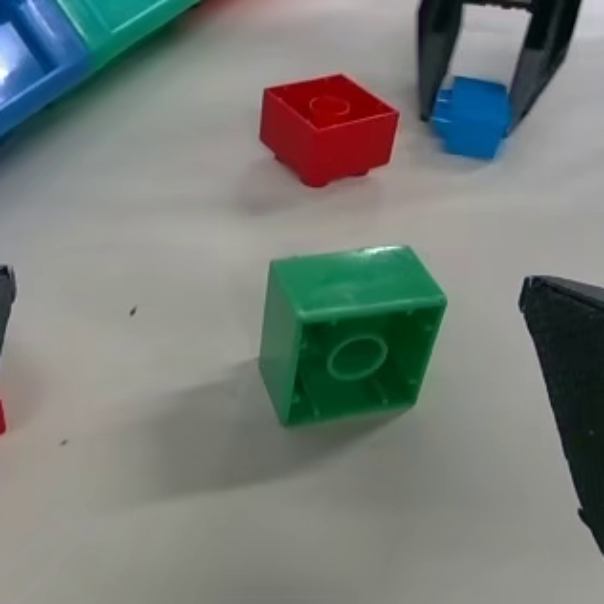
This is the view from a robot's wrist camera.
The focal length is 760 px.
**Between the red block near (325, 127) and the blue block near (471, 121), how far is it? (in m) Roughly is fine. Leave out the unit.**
0.06

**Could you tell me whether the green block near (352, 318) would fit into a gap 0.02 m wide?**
no

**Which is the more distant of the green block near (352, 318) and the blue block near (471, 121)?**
blue block

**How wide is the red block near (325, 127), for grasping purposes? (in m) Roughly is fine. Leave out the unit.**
0.04

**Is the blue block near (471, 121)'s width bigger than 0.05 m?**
no

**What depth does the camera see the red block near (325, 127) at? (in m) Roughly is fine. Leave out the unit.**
0.23

